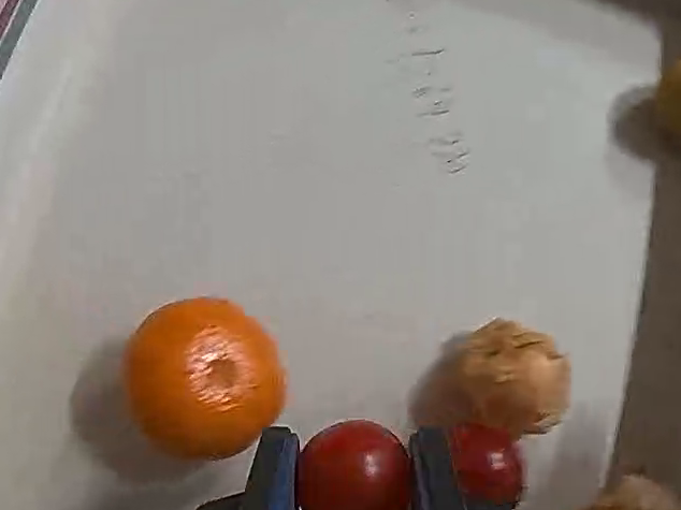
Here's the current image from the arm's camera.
Shove the tangerine near (203, 377) toward the loose cherry tomato near (489, 464): does it go right or left in this picture?
Answer:
right
To help someone find the loose cherry tomato near (489, 464), should I tell them to look right of the tangerine near (203, 377) in the image?
Answer:
yes
